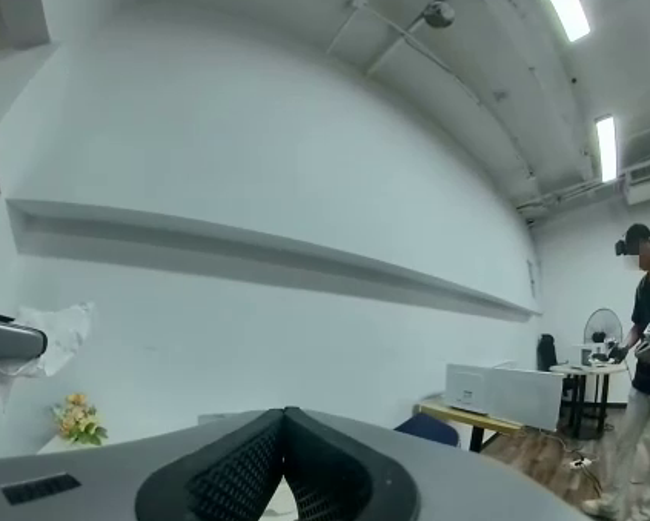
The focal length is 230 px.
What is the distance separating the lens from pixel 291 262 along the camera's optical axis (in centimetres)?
100.6

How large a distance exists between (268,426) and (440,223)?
5.365 feet

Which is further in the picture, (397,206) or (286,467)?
(397,206)

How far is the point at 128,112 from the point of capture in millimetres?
636

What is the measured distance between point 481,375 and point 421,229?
837 millimetres

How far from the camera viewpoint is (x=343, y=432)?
76 mm

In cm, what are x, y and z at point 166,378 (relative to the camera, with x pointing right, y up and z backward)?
(-53.7, -39.9, -61.2)

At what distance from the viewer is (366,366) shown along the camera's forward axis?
1.082m

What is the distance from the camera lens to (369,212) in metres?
1.124

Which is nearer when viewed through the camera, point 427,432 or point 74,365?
point 74,365

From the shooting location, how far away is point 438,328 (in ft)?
4.866

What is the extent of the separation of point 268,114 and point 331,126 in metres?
0.349

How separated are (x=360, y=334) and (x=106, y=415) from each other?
1119 millimetres

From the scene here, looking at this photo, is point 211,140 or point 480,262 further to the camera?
point 480,262

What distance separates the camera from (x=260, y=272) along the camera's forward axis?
91.7 centimetres

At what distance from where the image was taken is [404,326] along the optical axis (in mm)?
1301

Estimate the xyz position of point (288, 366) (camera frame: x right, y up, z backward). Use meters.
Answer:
(-0.142, -0.430, -0.869)
